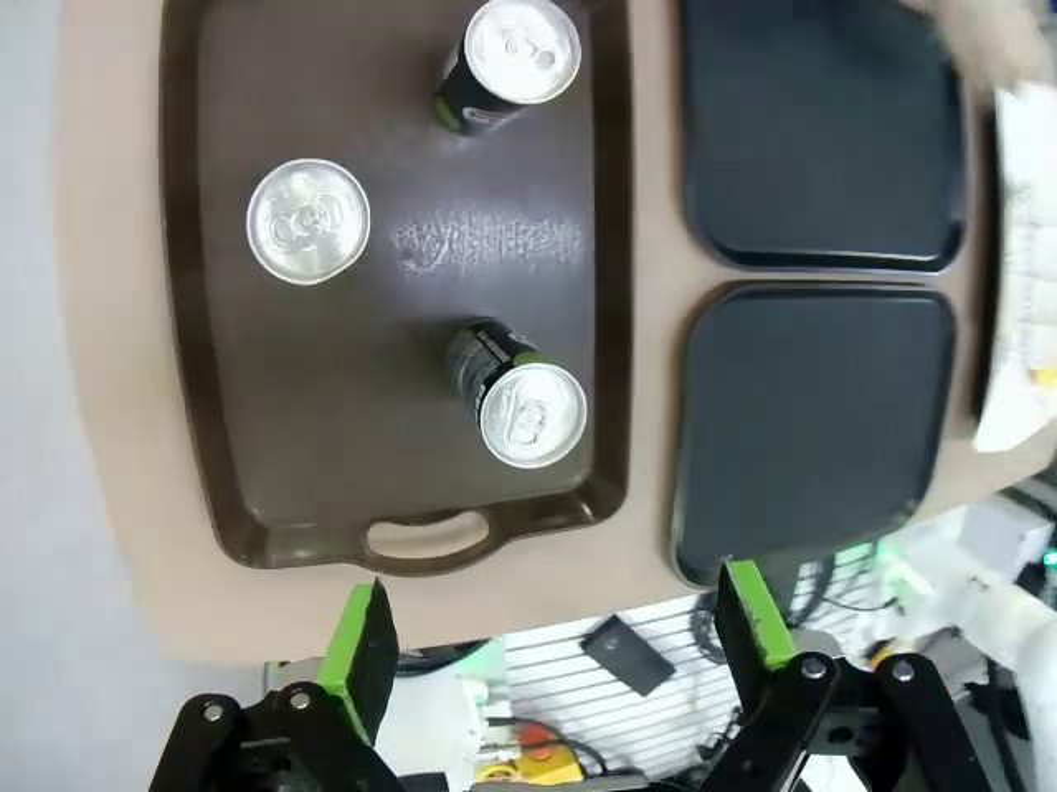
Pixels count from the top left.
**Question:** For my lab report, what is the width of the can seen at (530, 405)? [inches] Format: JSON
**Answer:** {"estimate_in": 1.8}

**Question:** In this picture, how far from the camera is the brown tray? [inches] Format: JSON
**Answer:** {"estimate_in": 14.8}

